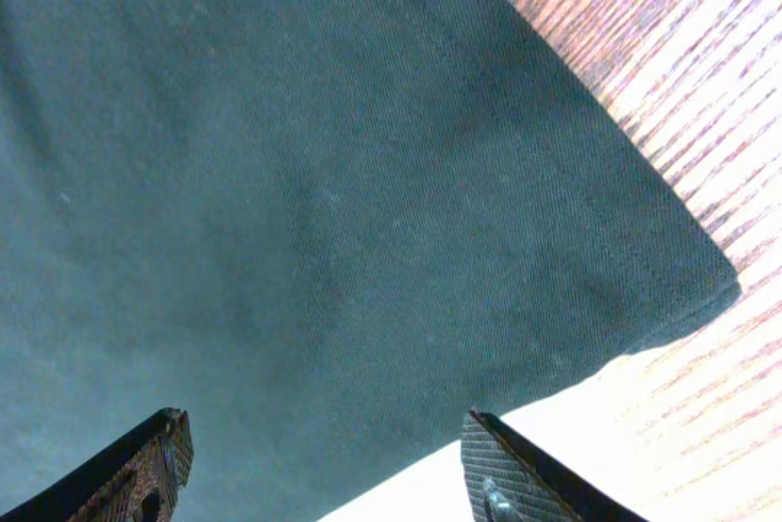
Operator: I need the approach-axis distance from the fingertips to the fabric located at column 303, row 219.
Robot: 3.3 in ahead.
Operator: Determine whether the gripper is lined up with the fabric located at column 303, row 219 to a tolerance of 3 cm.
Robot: yes
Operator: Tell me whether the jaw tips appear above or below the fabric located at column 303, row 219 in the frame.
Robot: The jaw tips appear below the fabric located at column 303, row 219 in the frame.
